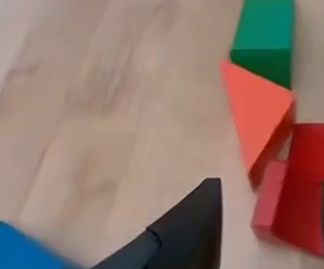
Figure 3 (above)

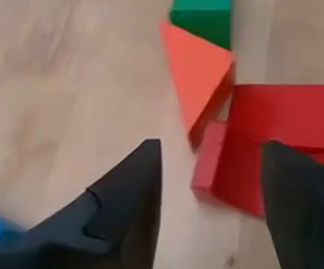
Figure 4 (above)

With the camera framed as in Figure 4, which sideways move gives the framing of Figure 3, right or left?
left

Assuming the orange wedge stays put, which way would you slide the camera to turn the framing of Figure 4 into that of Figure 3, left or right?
left

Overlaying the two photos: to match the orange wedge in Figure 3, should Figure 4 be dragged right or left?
right

